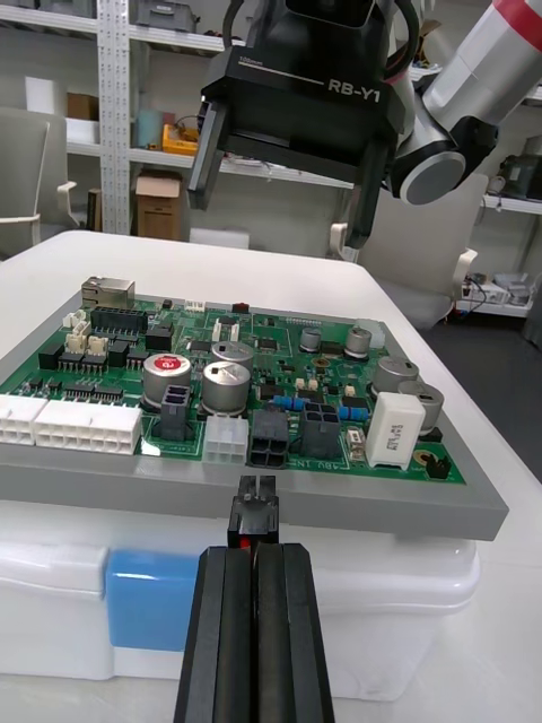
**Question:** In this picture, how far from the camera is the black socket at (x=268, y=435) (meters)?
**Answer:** 0.14 m.

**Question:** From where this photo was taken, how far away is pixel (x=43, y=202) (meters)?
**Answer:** 1.96 m.

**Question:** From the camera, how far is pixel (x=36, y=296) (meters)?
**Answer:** 0.65 m.

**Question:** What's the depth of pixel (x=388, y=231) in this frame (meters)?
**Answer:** 1.92 m.

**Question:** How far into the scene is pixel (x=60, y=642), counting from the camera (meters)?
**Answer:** 0.20 m.

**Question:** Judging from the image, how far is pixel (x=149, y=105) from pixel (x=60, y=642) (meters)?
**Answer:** 3.22 m.

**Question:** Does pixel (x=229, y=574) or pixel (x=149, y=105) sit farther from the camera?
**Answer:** Pixel (x=149, y=105).

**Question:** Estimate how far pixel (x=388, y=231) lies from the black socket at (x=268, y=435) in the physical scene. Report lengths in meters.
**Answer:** 1.95 m.

